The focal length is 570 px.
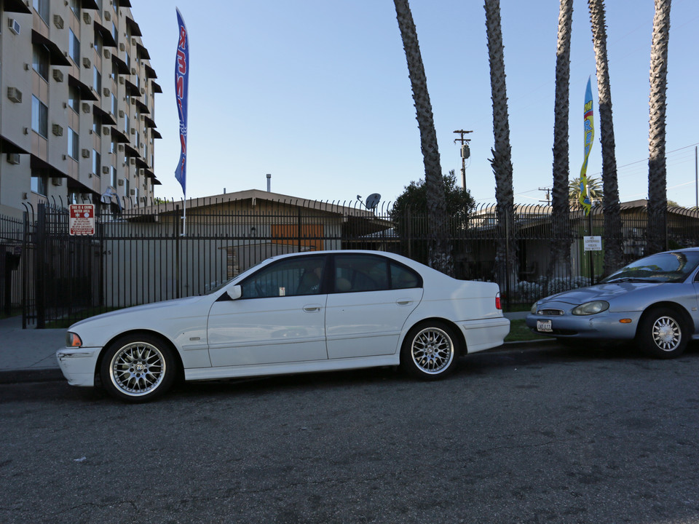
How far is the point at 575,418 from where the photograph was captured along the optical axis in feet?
15.5

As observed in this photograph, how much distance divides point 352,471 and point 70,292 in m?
10.3

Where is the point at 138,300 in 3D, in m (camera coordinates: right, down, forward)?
(-6.69, 1.24, 18.23)

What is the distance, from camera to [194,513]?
309 cm

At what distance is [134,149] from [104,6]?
10033 mm

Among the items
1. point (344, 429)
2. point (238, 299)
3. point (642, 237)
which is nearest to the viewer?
point (344, 429)

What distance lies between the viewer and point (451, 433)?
4.42m

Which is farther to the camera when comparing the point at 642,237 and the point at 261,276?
the point at 642,237

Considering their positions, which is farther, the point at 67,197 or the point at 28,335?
the point at 67,197

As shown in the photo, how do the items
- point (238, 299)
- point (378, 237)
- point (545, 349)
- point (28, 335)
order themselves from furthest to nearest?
point (378, 237) > point (28, 335) > point (545, 349) > point (238, 299)

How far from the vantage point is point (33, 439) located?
4.56m

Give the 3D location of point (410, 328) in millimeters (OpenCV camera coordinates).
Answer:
(677, 741, 6362)

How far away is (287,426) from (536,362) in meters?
4.05

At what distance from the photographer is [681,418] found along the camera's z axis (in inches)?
184

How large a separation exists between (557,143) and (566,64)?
2219 mm

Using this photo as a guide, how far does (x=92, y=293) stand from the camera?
13.2m

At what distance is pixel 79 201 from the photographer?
97.6 feet

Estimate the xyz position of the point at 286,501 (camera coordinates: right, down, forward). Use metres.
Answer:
(-0.35, 1.35, 3.22)

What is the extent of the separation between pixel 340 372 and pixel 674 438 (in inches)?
153

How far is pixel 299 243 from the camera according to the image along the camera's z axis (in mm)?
11782

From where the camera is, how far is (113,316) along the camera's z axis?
18.8ft

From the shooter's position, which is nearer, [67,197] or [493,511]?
[493,511]

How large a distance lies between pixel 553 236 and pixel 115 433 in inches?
467
